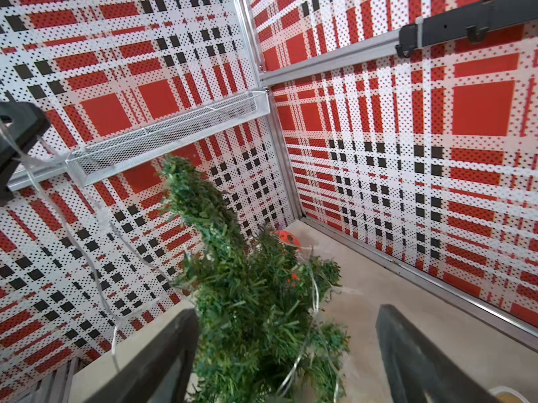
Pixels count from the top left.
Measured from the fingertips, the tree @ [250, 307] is 12.6 centimetres away.
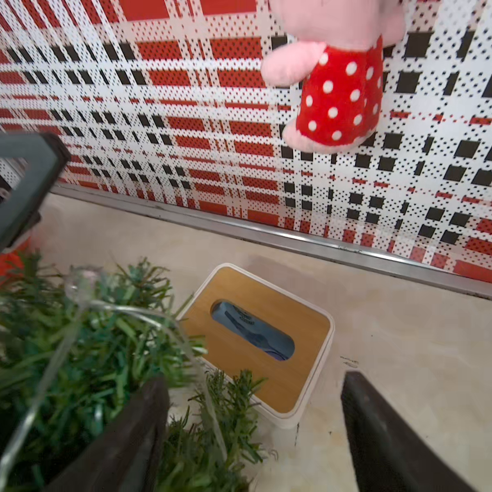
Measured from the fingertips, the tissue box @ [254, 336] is 24.2 centimetres away.
